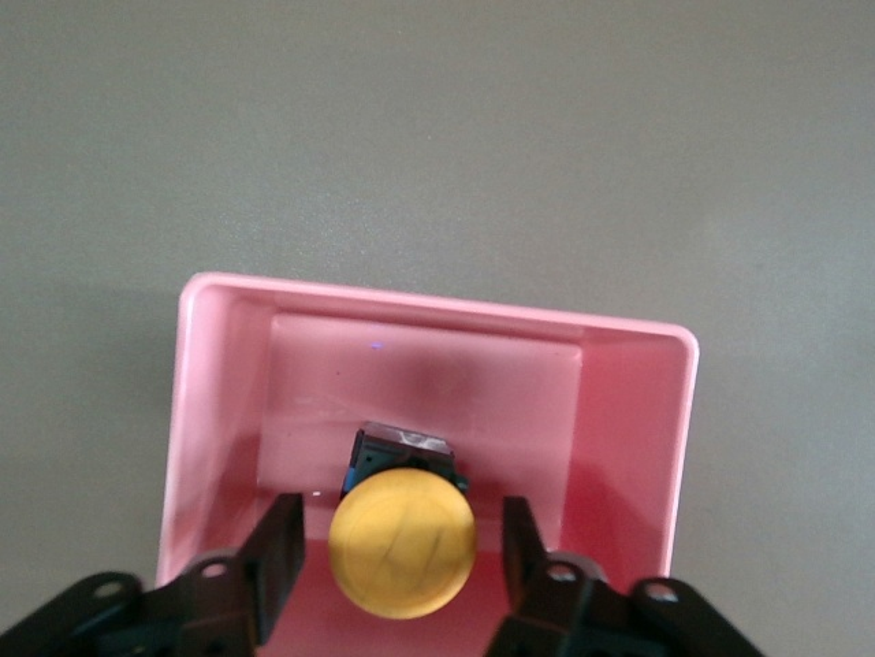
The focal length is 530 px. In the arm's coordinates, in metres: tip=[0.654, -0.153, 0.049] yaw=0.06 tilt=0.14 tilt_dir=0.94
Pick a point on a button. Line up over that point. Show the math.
Button: at (402, 544)
Going straight down, the gripper lands at: (406, 523)
Gap right in the image ≈ -0.002 m
Gap up in the image ≈ 0.006 m (as if seen from straight overhead; perspective puts the point's pixel below the landing spot)
Image right, in the arm's axes = (cos(yaw), sin(yaw)) = (cos(0.06), sin(0.06)) = (0.998, 0.060)
Image up, in the arm's axes = (-sin(yaw), cos(yaw)) = (-0.060, 0.998)
Move = gap right · image right + gap up · image up = -0.002 · (0.998, 0.060) + 0.006 · (-0.060, 0.998) = (-0.002, 0.006) m
Goal = tip + move = (0.654, -0.153) + (-0.002, 0.006) = (0.652, -0.147) m
Length of the move = √((-0.002)² + 0.006²) = 0.006 m
Lined up already (within 0.02 m)? 0.006 < 0.02, so yes
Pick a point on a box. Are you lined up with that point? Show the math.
Box: at (220, 411)
Going straight down, the gripper lands at: (406, 523)
Gap right in the image ≈ -0.056 m
Gap up in the image ≈ 0.036 m
Image right, in the arm's axes = (cos(yaw), sin(yaw)) = (cos(0.06), sin(0.06)) = (0.998, 0.060)
Image up, in the arm's axes = (-sin(yaw), cos(yaw)) = (-0.060, 0.998)
Move = gap right · image right + gap up · image up = -0.056 · (0.998, 0.060) + 0.036 · (-0.060, 0.998) = (-0.058, 0.033) m
Goal = tip + move = (0.654, -0.153) + (-0.058, 0.033) = (0.596, -0.120) m
Length of the move = √((-0.058)² + 0.033²) = 0.067 m
Lined up (within 0.02 m)? 0.067 ≥ 0.02, so no
